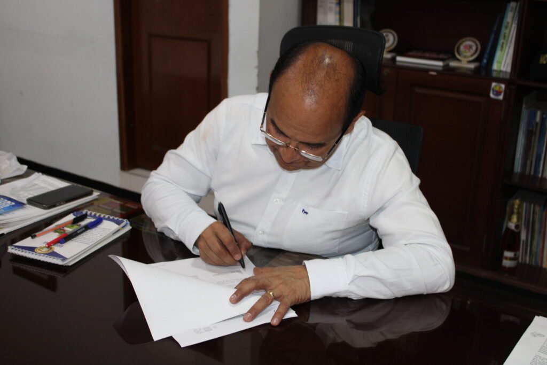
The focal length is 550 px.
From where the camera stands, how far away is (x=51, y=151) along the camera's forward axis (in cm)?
429

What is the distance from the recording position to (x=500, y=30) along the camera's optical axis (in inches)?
109

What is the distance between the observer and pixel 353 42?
1.53m

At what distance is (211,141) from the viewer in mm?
1724

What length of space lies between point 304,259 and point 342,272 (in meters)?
0.18

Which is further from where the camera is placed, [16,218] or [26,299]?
[16,218]

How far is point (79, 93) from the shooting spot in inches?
156

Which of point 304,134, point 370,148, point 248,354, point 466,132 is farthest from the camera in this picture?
point 466,132

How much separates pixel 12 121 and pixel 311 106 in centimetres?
385

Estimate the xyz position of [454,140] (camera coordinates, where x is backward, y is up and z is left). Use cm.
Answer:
(-279, 21, -92)

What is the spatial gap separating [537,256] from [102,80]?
2923 millimetres

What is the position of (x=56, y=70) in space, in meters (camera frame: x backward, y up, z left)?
(-4.02, 0.82, 1.58)

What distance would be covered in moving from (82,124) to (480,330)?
3455mm

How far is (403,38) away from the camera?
316cm

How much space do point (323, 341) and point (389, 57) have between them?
7.26 feet

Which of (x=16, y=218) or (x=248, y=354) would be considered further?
(x=16, y=218)

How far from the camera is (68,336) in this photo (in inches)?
43.0

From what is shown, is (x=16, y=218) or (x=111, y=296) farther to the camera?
(x=16, y=218)

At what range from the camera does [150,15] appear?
3619 mm

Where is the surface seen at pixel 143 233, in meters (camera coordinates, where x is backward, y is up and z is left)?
(-1.57, -0.15, 0.37)

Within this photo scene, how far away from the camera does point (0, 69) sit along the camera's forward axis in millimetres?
4348

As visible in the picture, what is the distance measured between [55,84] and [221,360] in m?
3.54

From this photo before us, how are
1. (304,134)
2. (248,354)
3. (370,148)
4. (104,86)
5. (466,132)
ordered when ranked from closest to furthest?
(248,354) < (304,134) < (370,148) < (466,132) < (104,86)
